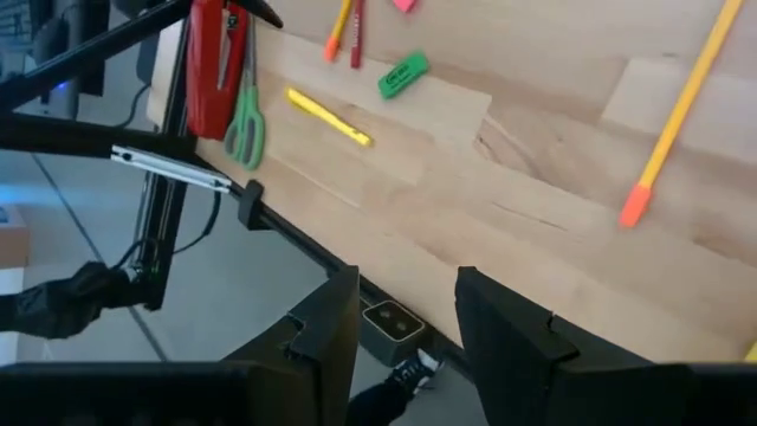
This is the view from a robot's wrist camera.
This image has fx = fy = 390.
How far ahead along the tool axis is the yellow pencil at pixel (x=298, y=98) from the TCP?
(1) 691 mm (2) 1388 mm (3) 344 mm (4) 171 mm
3
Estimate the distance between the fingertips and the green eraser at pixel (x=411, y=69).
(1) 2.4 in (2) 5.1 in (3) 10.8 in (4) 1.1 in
3
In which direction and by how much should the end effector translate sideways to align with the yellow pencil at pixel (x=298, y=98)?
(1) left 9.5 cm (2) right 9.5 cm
1
